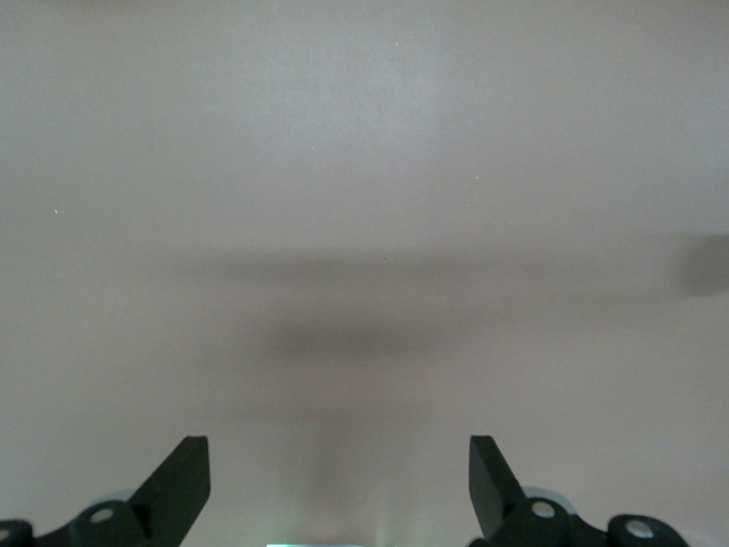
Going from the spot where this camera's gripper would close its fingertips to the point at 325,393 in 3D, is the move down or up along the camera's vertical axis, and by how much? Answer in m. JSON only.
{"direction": "down", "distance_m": 0.093}

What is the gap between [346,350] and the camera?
0.58m

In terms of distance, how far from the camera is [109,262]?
1.744 ft

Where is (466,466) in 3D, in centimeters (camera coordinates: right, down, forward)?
(14.2, 27.2, 63.6)

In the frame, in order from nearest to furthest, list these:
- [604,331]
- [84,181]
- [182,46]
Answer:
[182,46], [84,181], [604,331]

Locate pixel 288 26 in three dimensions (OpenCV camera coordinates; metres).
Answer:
(-0.085, -0.268, 0.467)

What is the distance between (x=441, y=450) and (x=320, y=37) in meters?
0.55

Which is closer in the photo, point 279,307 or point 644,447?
point 279,307

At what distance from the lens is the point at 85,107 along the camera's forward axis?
481 mm

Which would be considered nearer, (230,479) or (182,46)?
(182,46)

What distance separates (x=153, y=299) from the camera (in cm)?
54.7

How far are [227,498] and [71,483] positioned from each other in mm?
218

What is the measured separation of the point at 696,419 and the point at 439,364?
390mm

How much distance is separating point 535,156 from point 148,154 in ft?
1.47

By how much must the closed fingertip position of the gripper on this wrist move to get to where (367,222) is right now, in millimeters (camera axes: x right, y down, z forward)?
(9, -129, 368)

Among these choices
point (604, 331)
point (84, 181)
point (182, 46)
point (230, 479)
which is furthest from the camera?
point (230, 479)

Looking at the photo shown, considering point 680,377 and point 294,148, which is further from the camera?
point 680,377

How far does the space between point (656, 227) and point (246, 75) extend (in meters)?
0.52

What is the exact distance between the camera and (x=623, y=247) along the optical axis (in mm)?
554

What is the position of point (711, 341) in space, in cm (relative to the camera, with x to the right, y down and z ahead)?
(46.8, 8.6, 59.6)

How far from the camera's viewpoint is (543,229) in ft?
1.78

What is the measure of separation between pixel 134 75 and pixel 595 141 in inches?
20.65

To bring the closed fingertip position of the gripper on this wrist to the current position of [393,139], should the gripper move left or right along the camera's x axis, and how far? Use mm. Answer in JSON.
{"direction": "right", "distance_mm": 39}

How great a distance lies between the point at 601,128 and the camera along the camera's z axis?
1.676 feet

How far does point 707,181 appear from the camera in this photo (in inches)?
21.08

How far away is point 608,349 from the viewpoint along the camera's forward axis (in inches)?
23.35

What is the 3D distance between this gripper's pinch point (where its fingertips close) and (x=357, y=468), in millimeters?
511
